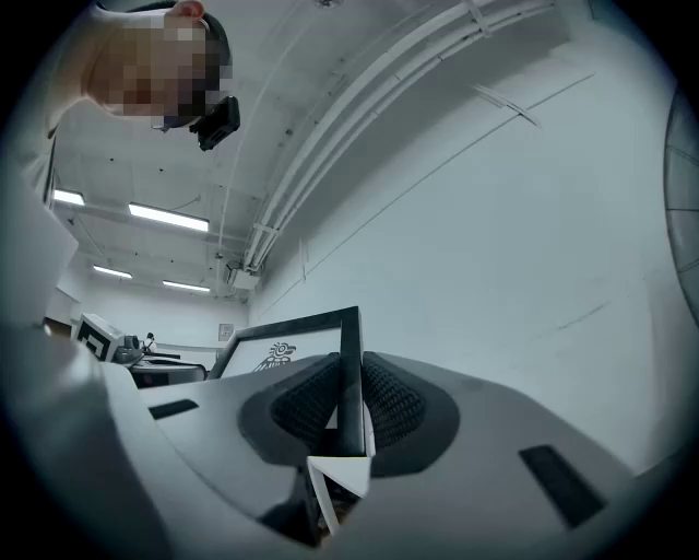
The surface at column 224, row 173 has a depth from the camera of 195.7 cm.
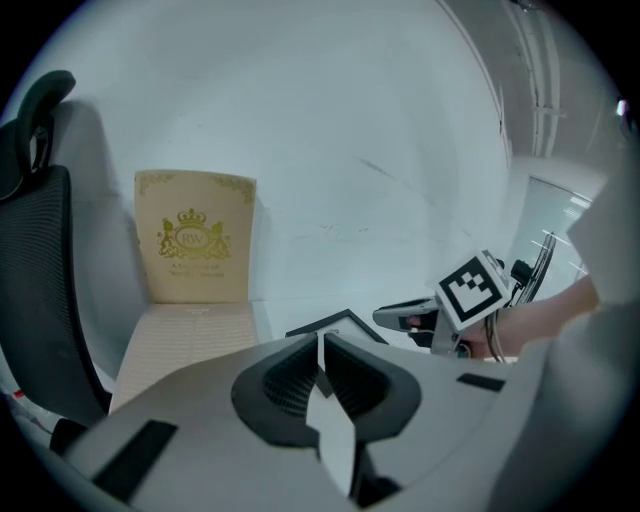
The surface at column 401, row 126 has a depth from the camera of 25.2 cm.
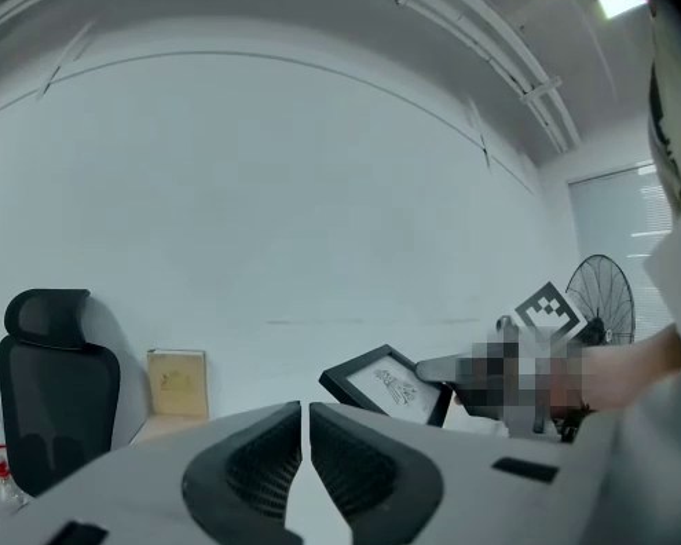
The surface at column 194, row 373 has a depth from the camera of 42.2 cm.
